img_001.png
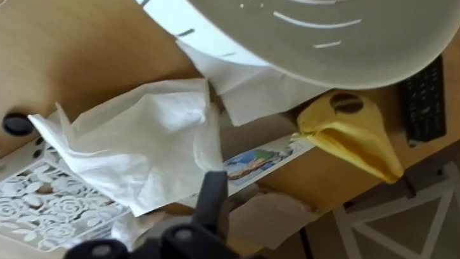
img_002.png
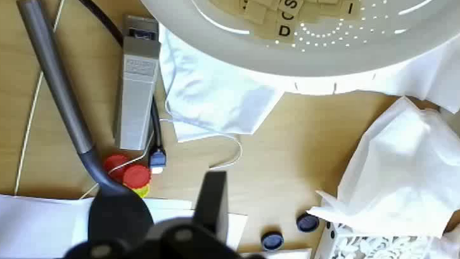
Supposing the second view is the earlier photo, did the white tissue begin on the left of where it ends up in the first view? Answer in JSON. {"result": "no"}
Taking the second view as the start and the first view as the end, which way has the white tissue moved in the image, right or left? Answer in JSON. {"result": "left"}
